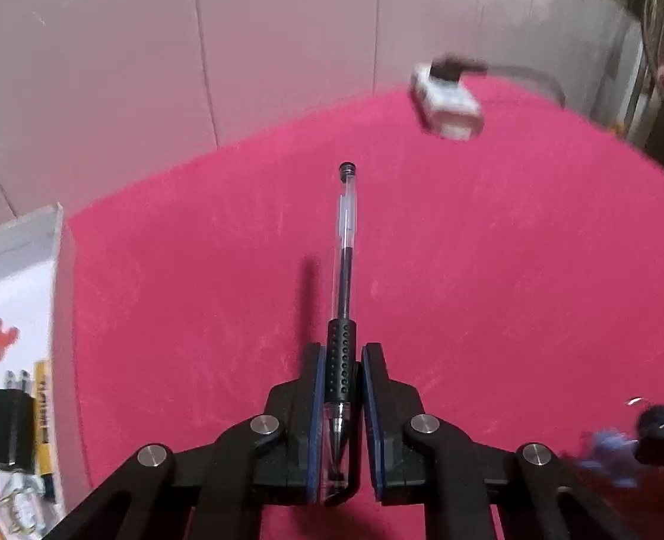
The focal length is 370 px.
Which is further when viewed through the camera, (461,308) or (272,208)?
(272,208)

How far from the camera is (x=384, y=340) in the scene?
186 millimetres

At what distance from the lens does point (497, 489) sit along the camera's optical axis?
6.4 cm

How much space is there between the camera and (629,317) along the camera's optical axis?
19.1 cm

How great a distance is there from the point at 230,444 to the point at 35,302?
0.703 feet

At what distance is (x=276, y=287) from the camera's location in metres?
0.207

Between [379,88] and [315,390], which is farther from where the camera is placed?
[379,88]

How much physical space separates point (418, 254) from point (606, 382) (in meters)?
0.146

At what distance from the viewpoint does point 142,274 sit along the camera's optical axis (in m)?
0.210

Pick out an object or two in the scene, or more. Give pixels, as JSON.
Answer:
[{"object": "black plug adapter", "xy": [8, 429]}]

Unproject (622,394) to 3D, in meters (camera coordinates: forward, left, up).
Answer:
(0.157, -0.172, -0.074)

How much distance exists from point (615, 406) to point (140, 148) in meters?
0.384

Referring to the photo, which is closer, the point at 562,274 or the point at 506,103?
the point at 562,274

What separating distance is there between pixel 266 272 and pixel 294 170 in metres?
0.106

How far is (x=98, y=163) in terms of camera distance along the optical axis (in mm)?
244

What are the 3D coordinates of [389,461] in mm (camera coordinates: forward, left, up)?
(71, -12, -42)

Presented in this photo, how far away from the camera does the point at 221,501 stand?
2.21 inches

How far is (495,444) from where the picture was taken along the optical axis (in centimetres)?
14.8
